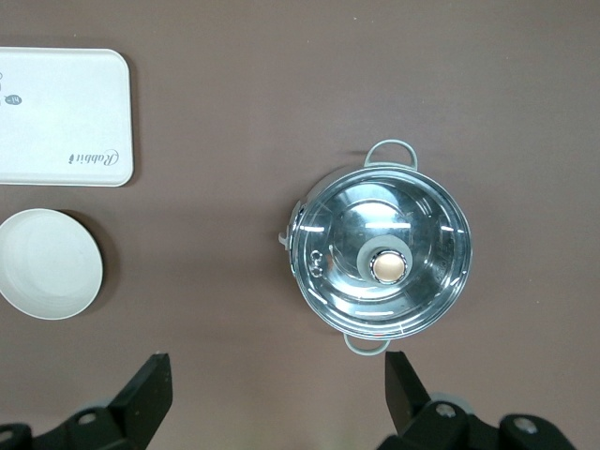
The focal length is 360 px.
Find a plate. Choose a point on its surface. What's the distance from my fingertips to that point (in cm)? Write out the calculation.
Where the fingertips would meet: pixel (278, 358), depth ≈ 16.4 cm
Plate: pixel (51, 260), depth ≈ 64.1 cm
Forward = object depth − fingertip depth = 64.1 − 16.4 = 47.7 cm
Right of the fingertips ≈ -43.7 cm
Down from the fingertips ≈ 0.0 cm
Straight-line distance = √(forward² + right² + down²) = √(47.7² + (-43.7)² + 0.0²) = 64.7 cm
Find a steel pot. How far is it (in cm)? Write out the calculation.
Pixel: (376, 239)
Edge pixels: (309, 305), (448, 194)
Apparent size = √((448 − 309)² + (305 − 194)²) = 178 px
True size ≈ 24.1 cm
Depth = focal length × true size / apparent size = 360 × 24.1 / 178 = 48.7 cm
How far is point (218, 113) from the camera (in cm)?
59.3
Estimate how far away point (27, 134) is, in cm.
60.8
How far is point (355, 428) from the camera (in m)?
0.679
